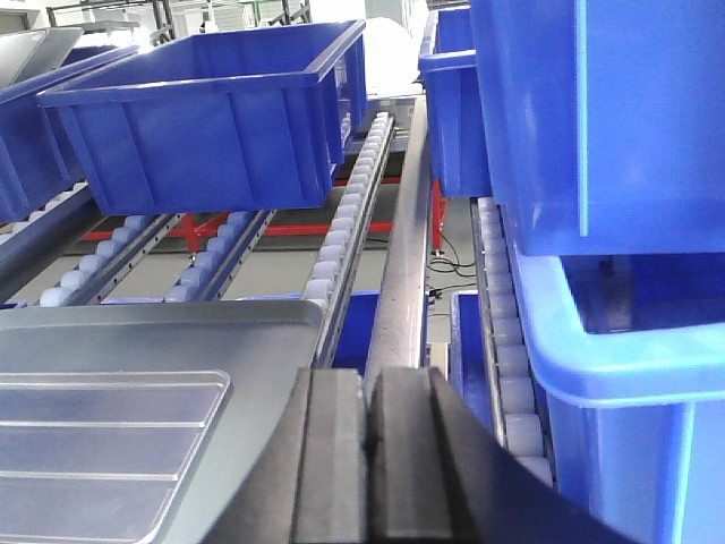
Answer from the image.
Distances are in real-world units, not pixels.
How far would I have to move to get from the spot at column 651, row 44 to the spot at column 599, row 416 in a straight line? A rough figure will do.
0.15 m

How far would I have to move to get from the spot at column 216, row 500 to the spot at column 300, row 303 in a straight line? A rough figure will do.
0.19 m

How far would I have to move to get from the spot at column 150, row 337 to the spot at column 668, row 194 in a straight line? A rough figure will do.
0.40 m

